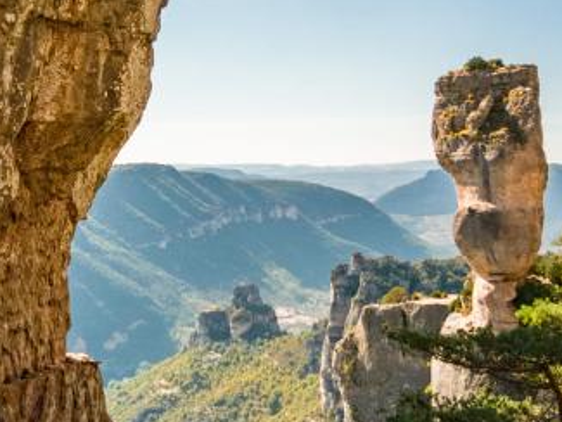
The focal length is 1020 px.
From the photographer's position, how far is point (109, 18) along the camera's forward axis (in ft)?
42.8

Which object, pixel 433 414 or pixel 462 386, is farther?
pixel 462 386

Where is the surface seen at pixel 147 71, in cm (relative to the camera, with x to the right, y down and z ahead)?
(-186, -195, 1421)

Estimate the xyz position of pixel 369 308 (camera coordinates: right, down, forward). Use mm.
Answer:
(2903, 3206, 33850)

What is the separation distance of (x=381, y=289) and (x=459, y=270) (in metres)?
7.48

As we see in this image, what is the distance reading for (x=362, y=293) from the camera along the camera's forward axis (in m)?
71.8

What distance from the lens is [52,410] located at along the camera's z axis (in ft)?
44.4

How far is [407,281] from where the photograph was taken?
239 feet

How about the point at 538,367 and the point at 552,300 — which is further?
the point at 552,300

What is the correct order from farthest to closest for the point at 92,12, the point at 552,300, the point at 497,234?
the point at 497,234
the point at 552,300
the point at 92,12

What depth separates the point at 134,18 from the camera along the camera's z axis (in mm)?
13345

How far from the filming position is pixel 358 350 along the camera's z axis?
34265 millimetres

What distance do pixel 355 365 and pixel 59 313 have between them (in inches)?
825

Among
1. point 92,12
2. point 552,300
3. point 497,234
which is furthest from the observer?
point 497,234

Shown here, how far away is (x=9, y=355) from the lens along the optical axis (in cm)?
1315

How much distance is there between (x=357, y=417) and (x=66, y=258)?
21256mm

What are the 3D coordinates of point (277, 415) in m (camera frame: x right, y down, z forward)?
(-0.26, 15.27, 77.13)

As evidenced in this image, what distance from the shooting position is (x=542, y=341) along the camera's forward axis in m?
12.6

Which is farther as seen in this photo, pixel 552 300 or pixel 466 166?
pixel 466 166

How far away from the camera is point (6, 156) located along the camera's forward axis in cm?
1231

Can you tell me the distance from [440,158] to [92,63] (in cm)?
1566

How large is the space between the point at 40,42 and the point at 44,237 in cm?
298

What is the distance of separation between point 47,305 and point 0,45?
4.04 metres
